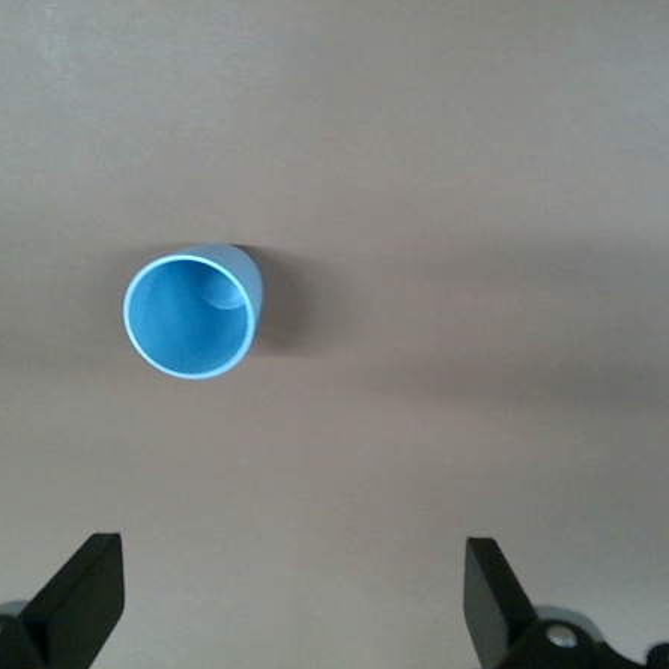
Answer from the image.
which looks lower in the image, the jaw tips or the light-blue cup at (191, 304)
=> The jaw tips.
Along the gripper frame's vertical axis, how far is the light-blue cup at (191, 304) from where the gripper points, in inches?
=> Up by 2.1 in.
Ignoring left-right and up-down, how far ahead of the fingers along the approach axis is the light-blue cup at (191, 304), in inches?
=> Roughly 11.1 in.
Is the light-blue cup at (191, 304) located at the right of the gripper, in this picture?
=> No
